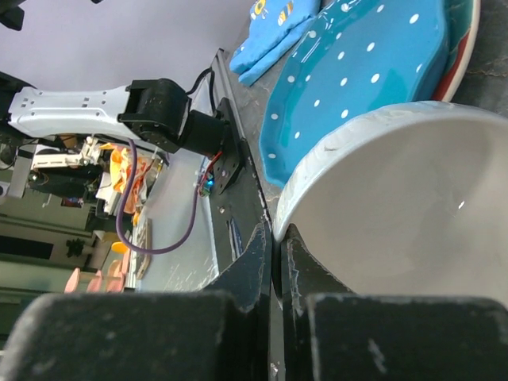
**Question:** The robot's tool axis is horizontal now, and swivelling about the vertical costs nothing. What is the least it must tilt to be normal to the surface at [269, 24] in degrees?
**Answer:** Approx. 87 deg.

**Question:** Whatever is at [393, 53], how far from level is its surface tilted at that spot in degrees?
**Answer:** Approx. 3 deg.

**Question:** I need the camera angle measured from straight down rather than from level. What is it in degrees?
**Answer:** Approx. 63 deg.

